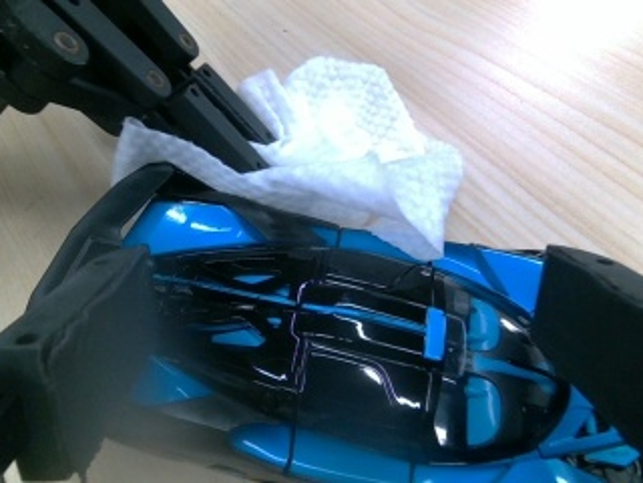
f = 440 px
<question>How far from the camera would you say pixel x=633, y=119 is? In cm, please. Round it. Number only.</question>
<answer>18</answer>
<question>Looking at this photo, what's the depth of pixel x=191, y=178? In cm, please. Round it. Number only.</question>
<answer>12</answer>
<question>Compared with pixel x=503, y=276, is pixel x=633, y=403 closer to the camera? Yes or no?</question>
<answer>yes</answer>
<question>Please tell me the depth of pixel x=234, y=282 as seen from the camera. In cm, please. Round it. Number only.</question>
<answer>10</answer>
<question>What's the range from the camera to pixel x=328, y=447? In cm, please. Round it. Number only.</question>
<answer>9</answer>
